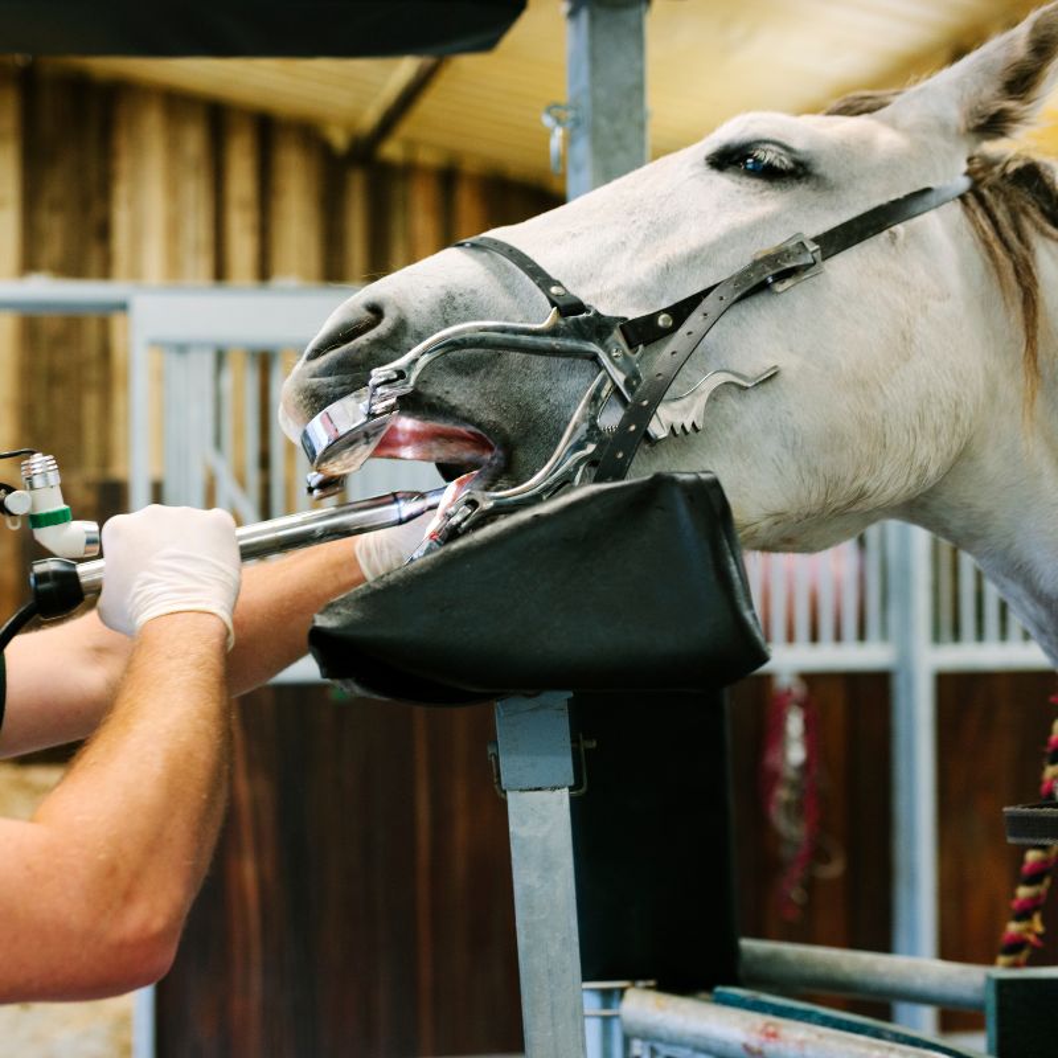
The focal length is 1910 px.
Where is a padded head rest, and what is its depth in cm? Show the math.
Location: (560, 605)
Edges: (314, 648), (742, 569)
Apparent span = √((742 − 314)² + (648 − 569)²) = 435 px
Real span ≈ 29.1 cm
Depth = focal length × real span ÷ apparent span = 1910 × 29.1 ÷ 435 = 127.8 cm
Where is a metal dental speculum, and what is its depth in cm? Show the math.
Location: (614, 351)
Edges: (312, 478), (968, 187)
Apparent span = √((968 − 312)² + (478 − 187)²) = 718 px
Real span ≈ 53.4 cm
Depth = focal length × real span ÷ apparent span = 1910 × 53.4 ÷ 718 = 142.1 cm
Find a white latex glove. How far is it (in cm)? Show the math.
Location: (169, 566)
Edges: (103, 581), (238, 550)
Apparent span = √((238 − 103)² + (581 − 550)²) = 139 px
Real span ≈ 10.7 cm
Depth = focal length × real span ÷ apparent span = 1910 × 10.7 ÷ 139 = 147.0 cm
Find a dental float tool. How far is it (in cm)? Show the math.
Location: (250, 540)
Edges: (0, 635), (441, 496)
Apparent span = √((441 − 0)² + (635 − 496)²) = 462 px
Real span ≈ 34.1 cm
Depth = focal length × real span ÷ apparent span = 1910 × 34.1 ÷ 462 = 141.0 cm
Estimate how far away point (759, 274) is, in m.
1.464
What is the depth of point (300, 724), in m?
2.654
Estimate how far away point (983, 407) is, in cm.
153.0
